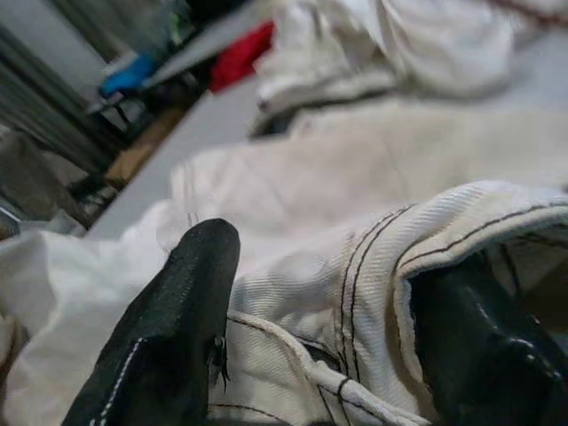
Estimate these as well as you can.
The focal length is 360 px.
- From this vantage point, how far off is pixel [171, 301]?
- Approximately 6.4 centimetres.
- Estimate how far from the lens pixel [293, 64] is.
- Approximately 44.4 centimetres.
- need distance pixel [171, 301] to pixel [489, 201]
- Approximately 6.1 centimetres.
- Could you estimate how far pixel [489, 201] is from the camera?
- Approximately 6.7 centimetres.
- Which of these is closer to the viewer: pixel [347, 399] or pixel [321, 351]?
- Pixel [347, 399].
- Quick check: how far is pixel [293, 64] from pixel [321, 351]?
- Approximately 41.4 centimetres.
- How far is pixel [375, 41] to pixel [201, 180]?
- Approximately 22.5 centimetres.
